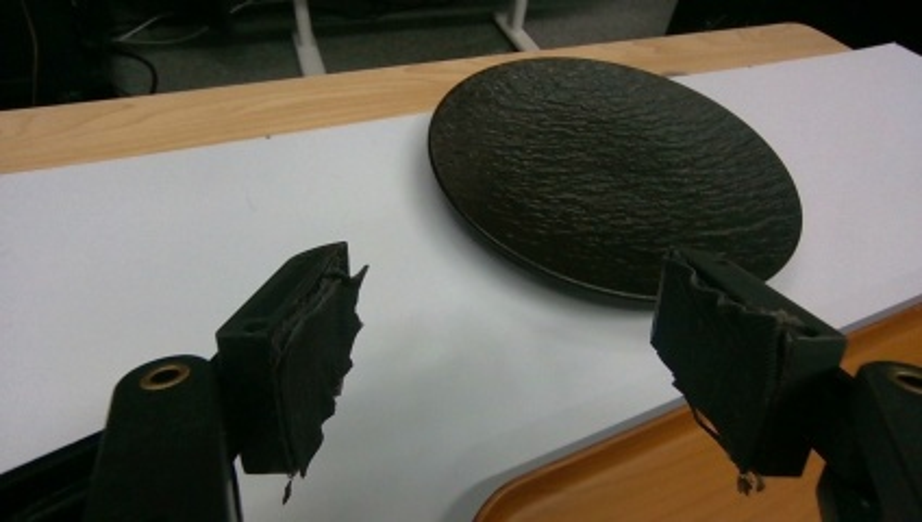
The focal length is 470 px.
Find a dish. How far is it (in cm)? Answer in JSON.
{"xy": [614, 164], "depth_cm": 28.3}
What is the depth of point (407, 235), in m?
0.24
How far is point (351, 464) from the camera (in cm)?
17.1
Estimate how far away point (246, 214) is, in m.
0.24
